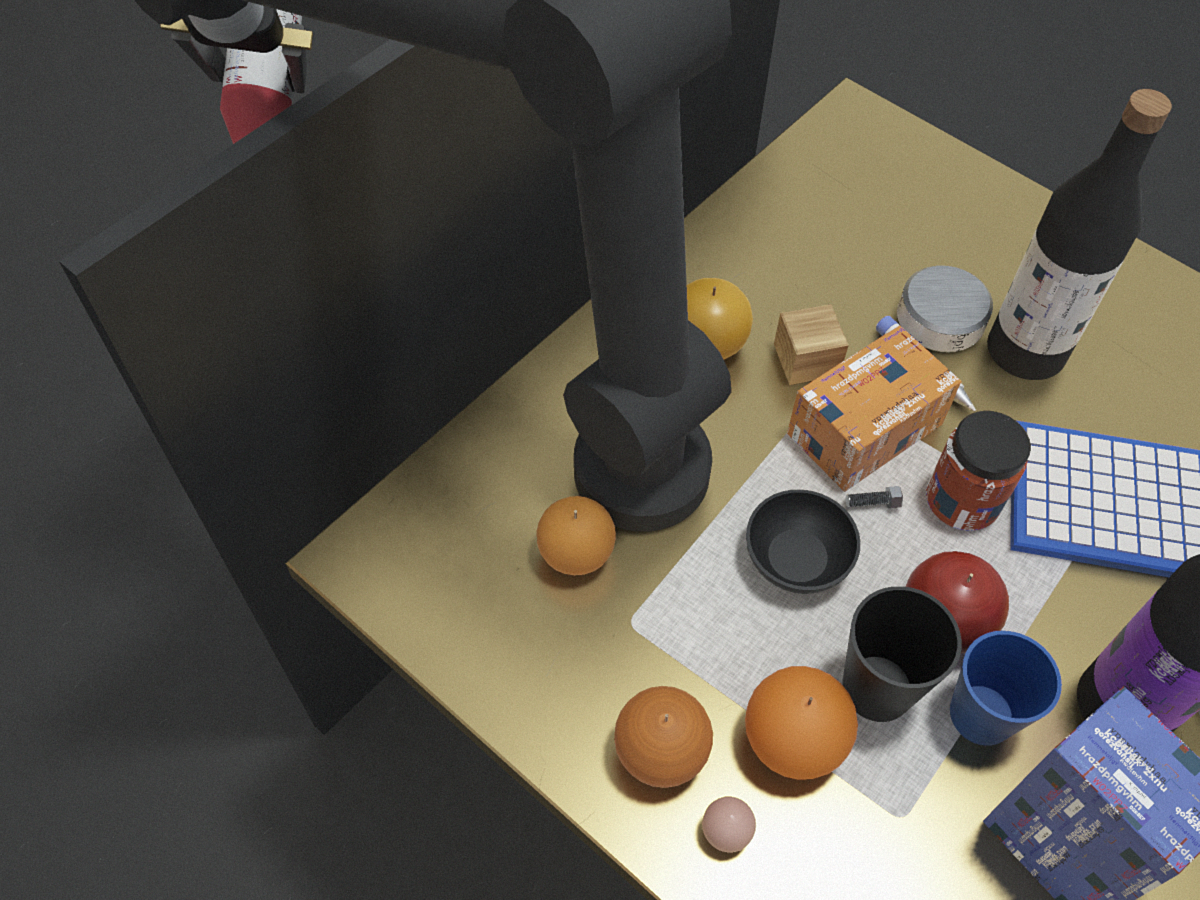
- nearer item, the cup at (898,651) vs the spot at pixel (287,624): The cup at (898,651)
- nearer item, the spot at pixel (222,365) vs the spot at pixel (261,518): The spot at pixel (222,365)
- nearer item, the block at (809,343) vs the box at (1106,807): The box
